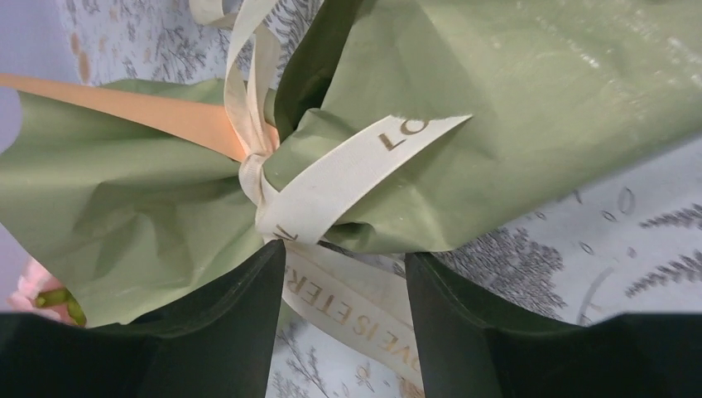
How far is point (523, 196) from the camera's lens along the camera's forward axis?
11.0 cm

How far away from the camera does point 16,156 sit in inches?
5.96

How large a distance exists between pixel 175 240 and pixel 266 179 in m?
0.075

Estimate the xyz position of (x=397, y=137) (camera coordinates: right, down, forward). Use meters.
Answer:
(0.015, -0.021, 0.116)

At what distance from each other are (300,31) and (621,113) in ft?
0.618

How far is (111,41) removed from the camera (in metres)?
0.397

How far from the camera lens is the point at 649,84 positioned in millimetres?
91

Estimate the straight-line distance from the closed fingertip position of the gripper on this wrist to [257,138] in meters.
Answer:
0.064

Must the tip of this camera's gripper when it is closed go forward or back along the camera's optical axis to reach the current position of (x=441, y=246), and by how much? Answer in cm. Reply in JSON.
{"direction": "back", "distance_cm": 2.2}

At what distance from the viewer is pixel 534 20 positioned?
0.096m

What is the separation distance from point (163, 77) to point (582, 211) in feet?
1.171

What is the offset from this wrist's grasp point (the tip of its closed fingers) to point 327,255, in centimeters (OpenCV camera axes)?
(-0.9, 0.4, 0.2)

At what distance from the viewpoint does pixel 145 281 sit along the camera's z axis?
187 mm

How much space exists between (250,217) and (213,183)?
0.085 feet

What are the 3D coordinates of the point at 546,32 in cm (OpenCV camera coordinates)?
(5.3, -4.6, 9.6)

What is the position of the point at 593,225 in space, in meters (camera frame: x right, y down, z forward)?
(0.098, 0.009, 0.143)

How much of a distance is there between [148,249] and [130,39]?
299 mm

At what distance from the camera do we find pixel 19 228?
0.505 ft

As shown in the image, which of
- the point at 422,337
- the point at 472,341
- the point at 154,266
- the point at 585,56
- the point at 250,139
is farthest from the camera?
the point at 154,266

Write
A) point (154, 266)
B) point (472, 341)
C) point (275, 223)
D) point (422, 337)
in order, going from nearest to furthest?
point (472, 341), point (422, 337), point (275, 223), point (154, 266)

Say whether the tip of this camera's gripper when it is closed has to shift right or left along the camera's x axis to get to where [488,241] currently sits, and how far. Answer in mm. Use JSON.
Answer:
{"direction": "right", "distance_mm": 67}

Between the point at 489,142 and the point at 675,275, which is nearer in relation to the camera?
the point at 489,142

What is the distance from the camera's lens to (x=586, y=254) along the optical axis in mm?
146

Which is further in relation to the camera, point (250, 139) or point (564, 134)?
point (250, 139)

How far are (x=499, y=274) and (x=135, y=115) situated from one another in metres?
0.181

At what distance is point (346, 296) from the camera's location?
0.157m

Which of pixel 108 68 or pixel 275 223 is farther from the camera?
pixel 108 68
